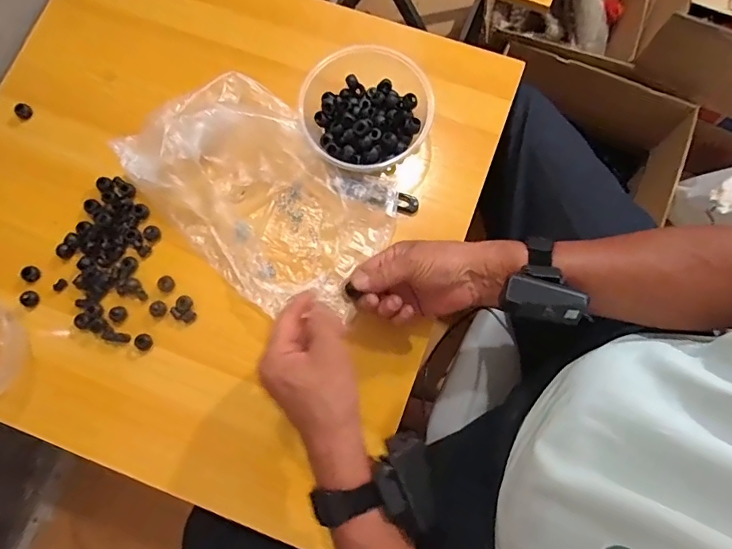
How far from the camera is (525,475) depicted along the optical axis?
1.163 ft

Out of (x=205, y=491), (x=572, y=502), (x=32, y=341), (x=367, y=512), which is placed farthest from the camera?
(x=32, y=341)

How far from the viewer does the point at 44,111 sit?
22.93 inches

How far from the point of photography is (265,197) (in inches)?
21.80

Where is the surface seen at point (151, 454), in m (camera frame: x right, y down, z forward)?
(-0.220, 0.186, 0.494)

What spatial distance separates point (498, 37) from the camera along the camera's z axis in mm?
857

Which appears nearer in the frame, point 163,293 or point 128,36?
point 163,293

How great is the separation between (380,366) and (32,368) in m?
0.381

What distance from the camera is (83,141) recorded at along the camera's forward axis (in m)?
0.578

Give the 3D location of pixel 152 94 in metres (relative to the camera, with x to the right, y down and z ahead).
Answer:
(-0.263, -0.222, 0.591)

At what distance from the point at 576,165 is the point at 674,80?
1.409 ft

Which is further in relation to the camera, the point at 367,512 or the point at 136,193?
the point at 136,193

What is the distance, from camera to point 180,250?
0.543 m

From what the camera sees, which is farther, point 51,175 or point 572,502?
point 51,175

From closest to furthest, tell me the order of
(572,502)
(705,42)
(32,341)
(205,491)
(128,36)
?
(572,502) < (205,491) < (32,341) < (128,36) < (705,42)

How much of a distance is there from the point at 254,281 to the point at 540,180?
36.1 centimetres

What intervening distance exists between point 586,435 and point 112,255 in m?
0.504

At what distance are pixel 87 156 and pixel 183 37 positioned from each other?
0.611ft

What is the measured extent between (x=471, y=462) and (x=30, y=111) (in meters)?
0.684

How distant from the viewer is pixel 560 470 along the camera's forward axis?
32.0cm

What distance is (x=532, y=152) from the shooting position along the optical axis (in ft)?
1.893

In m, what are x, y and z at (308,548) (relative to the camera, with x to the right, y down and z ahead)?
(-0.056, 0.271, 0.468)

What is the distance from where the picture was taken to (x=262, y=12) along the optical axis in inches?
23.66
